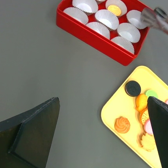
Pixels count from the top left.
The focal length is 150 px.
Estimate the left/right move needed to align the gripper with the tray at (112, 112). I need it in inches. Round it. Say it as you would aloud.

One inch to the right.

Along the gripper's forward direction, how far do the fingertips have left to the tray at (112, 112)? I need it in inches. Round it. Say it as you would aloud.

Four inches.

